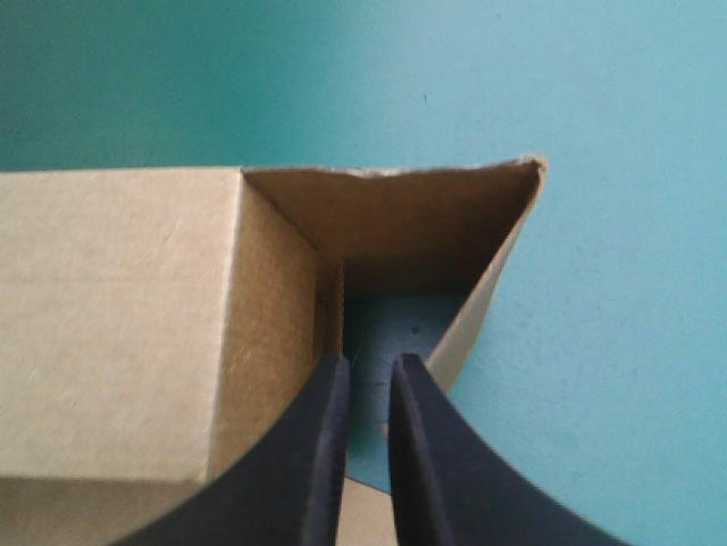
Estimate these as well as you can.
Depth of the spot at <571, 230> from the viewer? 36.3 cm
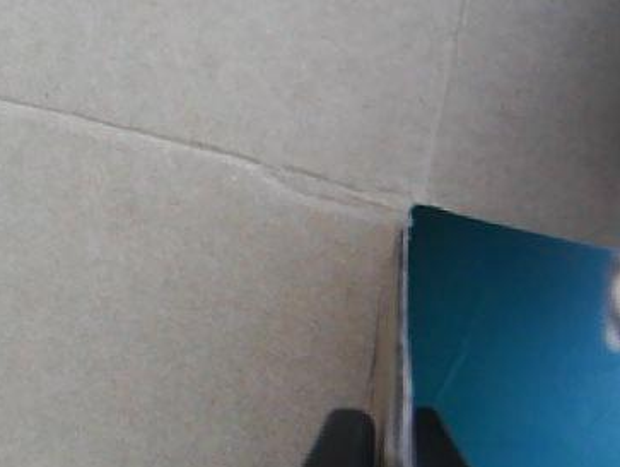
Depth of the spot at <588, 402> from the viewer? 19.2 cm
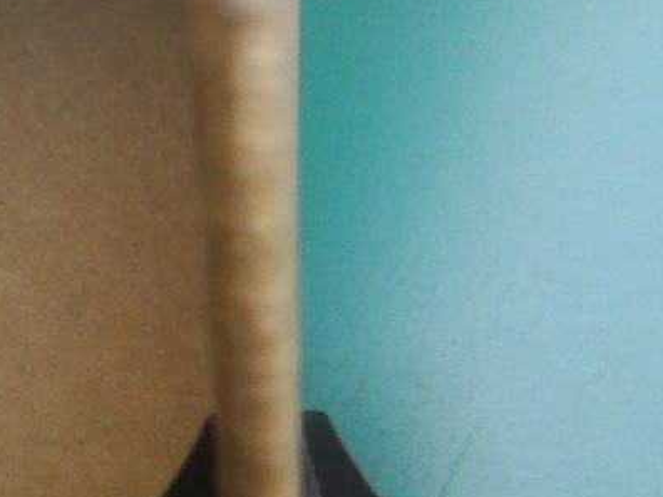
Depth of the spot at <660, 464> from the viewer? 32.0 cm
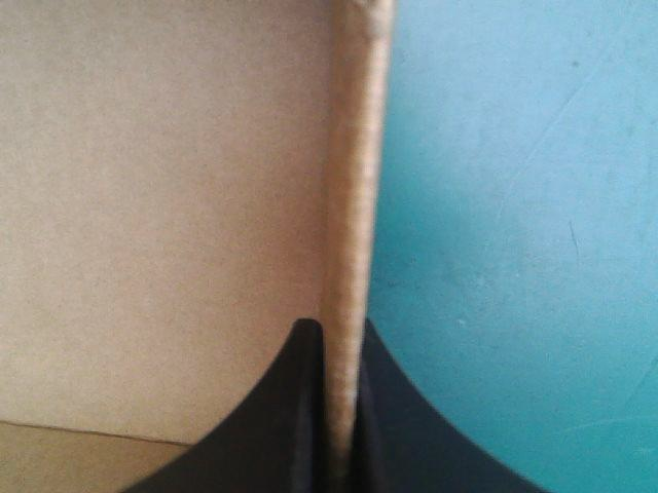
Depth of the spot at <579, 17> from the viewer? 15.2 cm
